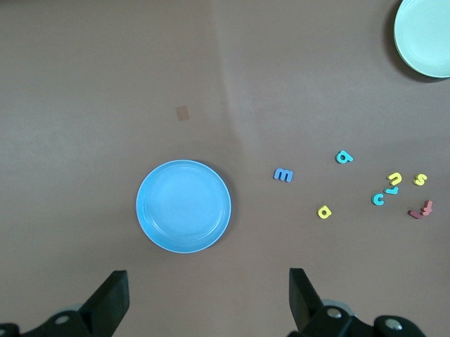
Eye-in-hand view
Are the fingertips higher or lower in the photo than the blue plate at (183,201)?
Lower
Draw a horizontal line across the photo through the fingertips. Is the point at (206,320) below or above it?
Below
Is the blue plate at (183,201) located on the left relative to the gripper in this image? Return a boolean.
True
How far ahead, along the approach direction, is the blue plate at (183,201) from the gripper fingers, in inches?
16.5
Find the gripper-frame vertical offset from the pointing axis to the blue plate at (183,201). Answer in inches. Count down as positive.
1.6
